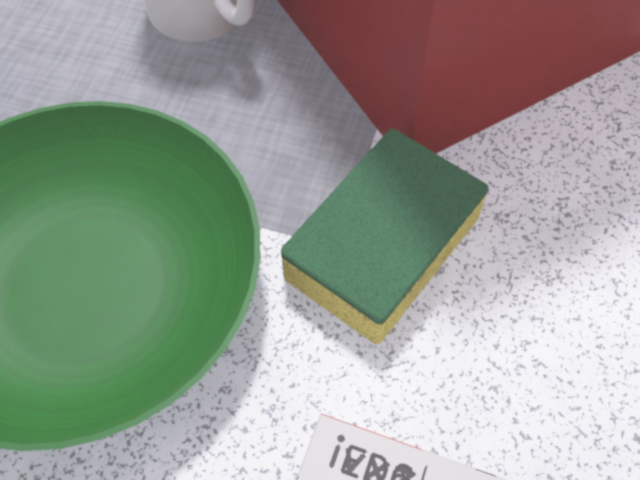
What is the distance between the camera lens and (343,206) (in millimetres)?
389

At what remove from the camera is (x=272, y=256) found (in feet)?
1.353

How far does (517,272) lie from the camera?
1.333 ft

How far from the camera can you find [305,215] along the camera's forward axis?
425 mm

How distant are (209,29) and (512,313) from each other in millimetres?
260

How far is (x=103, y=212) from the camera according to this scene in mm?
422

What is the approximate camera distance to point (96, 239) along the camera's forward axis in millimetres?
414

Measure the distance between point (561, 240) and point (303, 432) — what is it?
177 mm

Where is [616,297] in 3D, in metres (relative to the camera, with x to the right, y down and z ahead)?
(0.157, 0.030, 0.398)

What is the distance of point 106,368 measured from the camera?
377 millimetres

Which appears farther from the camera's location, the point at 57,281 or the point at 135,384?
the point at 57,281

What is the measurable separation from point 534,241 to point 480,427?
111mm

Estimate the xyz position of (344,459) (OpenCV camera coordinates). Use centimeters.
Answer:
(1.0, 8.7, 29.7)

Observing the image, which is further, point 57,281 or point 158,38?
point 158,38

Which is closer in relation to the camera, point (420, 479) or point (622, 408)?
point (420, 479)

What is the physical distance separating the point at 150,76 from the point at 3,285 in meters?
0.161

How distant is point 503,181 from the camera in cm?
43.5
